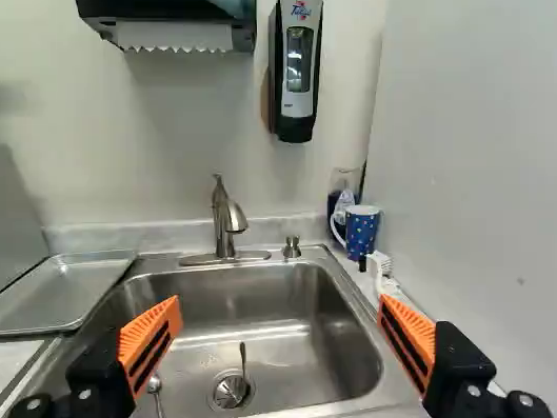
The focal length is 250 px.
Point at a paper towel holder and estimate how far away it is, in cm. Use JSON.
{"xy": [177, 16], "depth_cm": 41.5}
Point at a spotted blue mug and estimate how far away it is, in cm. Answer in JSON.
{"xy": [362, 218], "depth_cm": 65.1}
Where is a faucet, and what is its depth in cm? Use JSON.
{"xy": [231, 221], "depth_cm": 48.1}
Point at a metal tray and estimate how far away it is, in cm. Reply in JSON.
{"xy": [53, 298], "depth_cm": 55.8}
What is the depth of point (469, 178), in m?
0.40
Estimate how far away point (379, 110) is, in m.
0.65
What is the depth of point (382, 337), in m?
0.45
